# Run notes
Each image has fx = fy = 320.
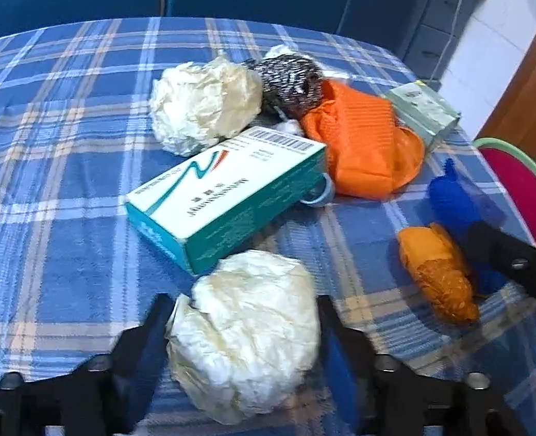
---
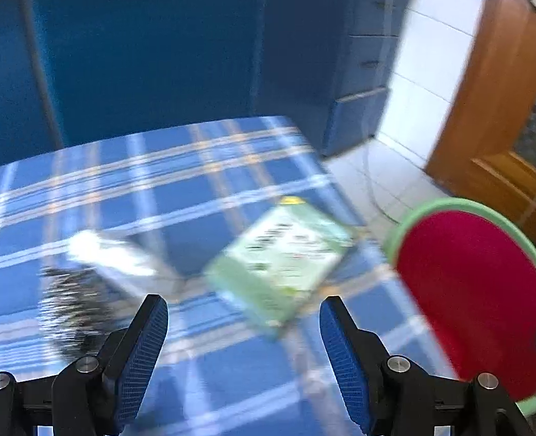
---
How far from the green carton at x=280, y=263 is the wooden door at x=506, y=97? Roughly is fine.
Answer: 1.12 m
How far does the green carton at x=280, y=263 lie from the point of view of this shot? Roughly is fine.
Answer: 0.19 m
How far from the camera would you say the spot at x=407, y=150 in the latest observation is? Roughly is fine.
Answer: 1.31 m
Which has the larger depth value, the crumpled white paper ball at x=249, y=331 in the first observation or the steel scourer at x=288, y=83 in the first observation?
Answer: The steel scourer
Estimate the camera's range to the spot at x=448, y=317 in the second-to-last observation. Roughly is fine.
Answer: 0.13 m
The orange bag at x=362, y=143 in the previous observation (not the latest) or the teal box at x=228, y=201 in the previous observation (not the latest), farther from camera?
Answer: The orange bag
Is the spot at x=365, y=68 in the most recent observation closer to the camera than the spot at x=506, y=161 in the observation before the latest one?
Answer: No
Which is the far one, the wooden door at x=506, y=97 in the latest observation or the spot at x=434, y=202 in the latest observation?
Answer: The wooden door at x=506, y=97 in the latest observation
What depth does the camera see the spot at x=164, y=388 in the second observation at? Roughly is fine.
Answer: 0.15 m
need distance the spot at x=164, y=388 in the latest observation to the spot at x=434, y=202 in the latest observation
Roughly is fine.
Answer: 0.31 m
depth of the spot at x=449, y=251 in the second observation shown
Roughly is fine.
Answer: 0.35 m
